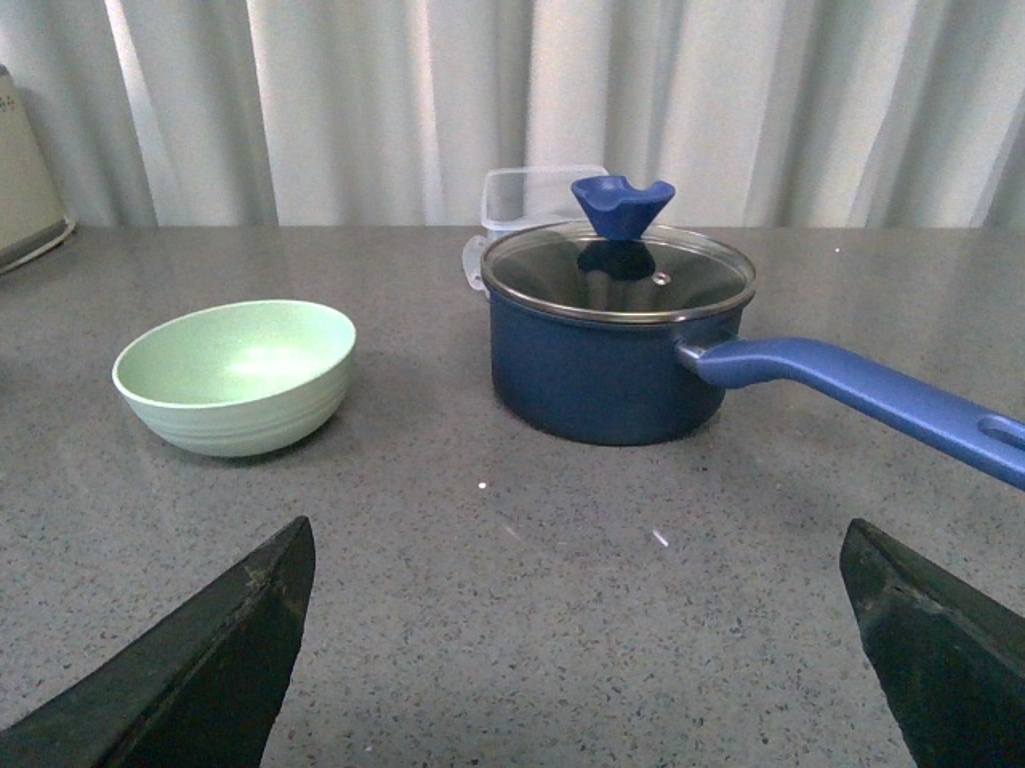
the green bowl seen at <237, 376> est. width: 12 cm
